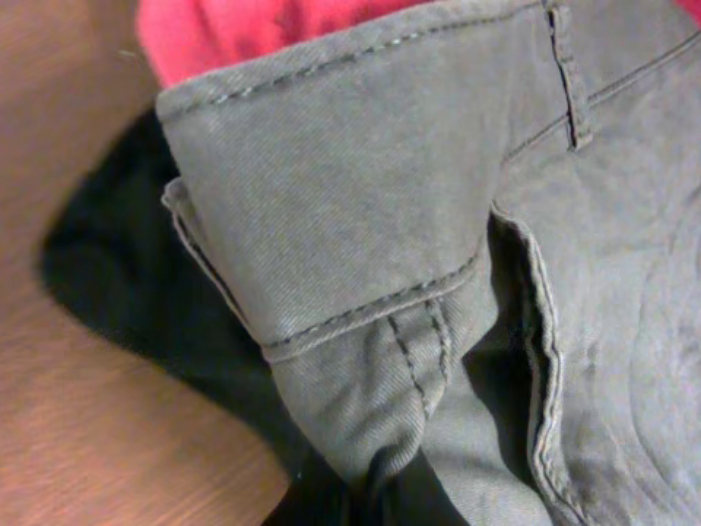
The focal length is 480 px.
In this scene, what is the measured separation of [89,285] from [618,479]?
26.8 centimetres

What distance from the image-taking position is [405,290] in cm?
11.0

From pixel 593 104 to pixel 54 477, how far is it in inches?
12.43

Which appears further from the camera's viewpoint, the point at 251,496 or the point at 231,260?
the point at 251,496

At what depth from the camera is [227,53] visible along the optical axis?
0.646 ft

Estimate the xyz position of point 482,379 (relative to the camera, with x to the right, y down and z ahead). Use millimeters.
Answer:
(63, 55, 223)

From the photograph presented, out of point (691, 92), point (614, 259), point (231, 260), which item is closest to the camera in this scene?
point (231, 260)

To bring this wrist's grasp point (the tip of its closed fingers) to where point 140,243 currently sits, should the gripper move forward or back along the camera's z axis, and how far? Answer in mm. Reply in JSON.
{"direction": "forward", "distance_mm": 109}

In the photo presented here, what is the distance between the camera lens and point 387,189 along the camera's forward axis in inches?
4.43

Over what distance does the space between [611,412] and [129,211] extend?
252 millimetres

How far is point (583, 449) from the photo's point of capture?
233 millimetres

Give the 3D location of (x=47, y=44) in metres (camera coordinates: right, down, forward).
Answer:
(-0.155, -0.112, 0.244)

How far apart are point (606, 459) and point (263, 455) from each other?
17.1 cm

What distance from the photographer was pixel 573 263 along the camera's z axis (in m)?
0.24

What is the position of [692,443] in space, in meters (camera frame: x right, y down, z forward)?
(0.186, 0.098, 0.250)

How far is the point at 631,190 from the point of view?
25.5 cm

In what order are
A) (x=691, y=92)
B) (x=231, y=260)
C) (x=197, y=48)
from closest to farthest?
(x=231, y=260)
(x=197, y=48)
(x=691, y=92)

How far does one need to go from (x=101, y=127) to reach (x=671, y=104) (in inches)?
12.50

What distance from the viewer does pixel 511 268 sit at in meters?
0.22

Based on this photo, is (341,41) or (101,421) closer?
(341,41)

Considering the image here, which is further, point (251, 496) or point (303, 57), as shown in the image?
point (251, 496)

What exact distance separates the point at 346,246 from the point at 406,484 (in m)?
0.06

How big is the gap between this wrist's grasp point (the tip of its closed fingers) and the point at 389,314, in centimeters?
2.6

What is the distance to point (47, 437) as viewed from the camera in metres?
0.21

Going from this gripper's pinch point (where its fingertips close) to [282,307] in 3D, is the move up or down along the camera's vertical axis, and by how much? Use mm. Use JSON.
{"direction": "up", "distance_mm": 25}

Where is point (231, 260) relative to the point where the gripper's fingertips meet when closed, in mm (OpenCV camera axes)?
(-28, -35, 7)

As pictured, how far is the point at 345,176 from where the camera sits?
10.9 cm
